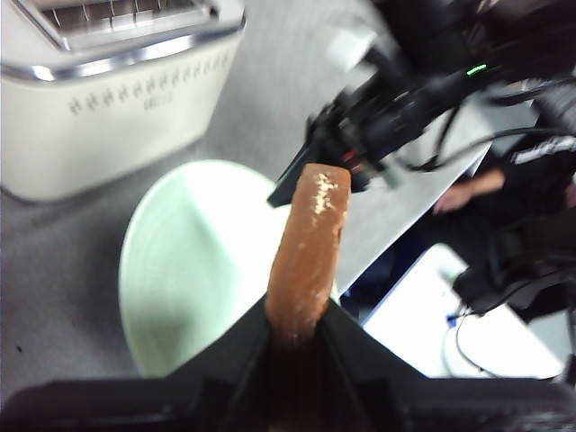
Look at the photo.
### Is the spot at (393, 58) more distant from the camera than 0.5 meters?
No.

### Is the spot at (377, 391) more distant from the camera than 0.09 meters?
No.

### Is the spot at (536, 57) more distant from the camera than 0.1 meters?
Yes.

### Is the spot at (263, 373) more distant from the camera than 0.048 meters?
Yes.

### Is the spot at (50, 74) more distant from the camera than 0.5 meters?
No.

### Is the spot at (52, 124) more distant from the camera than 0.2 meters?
Yes.

